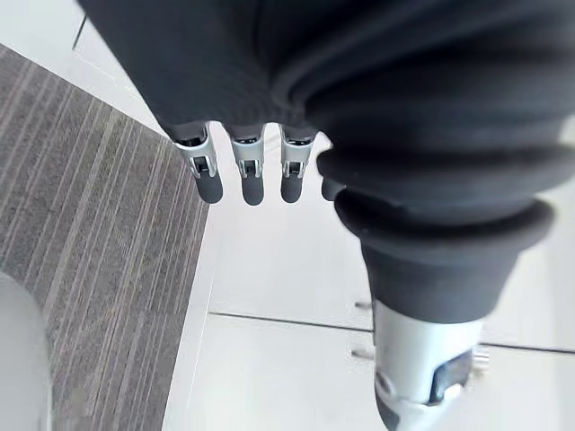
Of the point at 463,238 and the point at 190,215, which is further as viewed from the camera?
the point at 190,215

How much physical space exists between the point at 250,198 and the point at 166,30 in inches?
5.45

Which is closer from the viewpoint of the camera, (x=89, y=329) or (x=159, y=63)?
(x=159, y=63)

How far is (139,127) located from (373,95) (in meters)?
0.67

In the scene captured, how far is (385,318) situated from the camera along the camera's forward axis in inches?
2.67

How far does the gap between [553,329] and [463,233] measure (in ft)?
0.91

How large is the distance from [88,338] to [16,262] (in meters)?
0.17

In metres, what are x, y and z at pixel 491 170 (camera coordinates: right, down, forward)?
(0.031, -0.008, 0.044)

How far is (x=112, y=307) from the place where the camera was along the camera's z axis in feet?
1.69

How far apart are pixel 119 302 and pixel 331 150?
60.2cm

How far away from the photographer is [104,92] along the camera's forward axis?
53.6 centimetres

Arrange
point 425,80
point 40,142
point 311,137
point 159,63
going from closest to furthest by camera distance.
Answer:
point 425,80 < point 159,63 < point 311,137 < point 40,142

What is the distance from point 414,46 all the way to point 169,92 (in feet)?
0.20

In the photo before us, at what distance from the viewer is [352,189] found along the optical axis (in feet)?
0.21

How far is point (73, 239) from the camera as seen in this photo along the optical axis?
48.2cm

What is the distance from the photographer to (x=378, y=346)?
0.07 meters

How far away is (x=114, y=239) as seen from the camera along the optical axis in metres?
0.53

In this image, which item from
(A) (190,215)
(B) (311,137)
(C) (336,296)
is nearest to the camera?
(B) (311,137)

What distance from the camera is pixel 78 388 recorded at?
462mm

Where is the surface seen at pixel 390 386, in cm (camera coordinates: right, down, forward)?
(2.5, 4.3, 7.1)

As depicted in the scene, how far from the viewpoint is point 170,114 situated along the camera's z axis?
0.08m

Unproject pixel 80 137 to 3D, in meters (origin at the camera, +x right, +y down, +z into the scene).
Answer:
(-0.400, -0.157, 0.506)

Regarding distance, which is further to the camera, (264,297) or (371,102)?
(264,297)
